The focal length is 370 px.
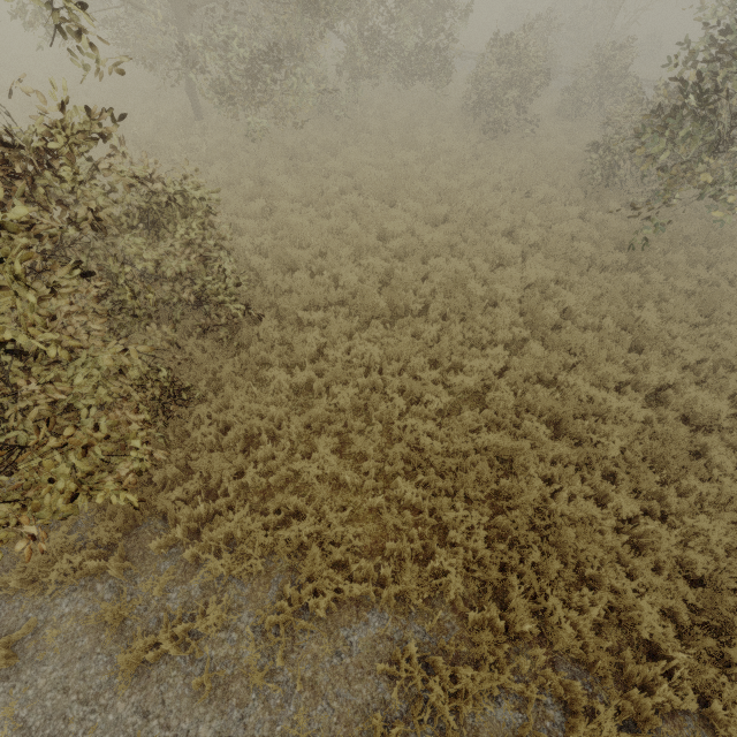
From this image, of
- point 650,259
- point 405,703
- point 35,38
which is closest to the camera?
point 405,703

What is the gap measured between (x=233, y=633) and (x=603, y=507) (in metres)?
6.18

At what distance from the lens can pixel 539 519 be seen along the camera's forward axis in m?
5.70

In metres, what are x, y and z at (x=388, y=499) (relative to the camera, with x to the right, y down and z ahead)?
(0.34, 2.20, 6.21)

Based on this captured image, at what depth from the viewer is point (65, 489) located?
3285 mm

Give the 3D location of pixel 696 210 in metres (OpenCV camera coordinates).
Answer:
(12.49, -6.04, 14.05)

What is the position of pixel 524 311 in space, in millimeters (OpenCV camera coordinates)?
(3993, -1459, 9430)

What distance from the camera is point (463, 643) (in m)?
4.87

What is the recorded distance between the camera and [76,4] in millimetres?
3010

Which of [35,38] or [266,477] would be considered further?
[35,38]

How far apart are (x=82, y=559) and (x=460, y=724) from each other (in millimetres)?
5240

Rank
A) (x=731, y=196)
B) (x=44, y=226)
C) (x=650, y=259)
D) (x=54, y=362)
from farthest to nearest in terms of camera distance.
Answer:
1. (x=650, y=259)
2. (x=731, y=196)
3. (x=54, y=362)
4. (x=44, y=226)

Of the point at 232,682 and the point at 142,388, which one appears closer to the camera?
the point at 232,682

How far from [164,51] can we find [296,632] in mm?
18515

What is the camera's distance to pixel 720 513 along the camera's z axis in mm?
6199

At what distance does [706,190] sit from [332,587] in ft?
35.4

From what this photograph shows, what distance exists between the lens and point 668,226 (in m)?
12.6

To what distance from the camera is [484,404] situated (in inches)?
300

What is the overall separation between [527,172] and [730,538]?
13986 mm

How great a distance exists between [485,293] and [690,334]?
204 inches

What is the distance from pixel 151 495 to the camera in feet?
18.8

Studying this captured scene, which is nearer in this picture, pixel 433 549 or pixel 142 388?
pixel 142 388

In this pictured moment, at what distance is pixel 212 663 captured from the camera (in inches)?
179
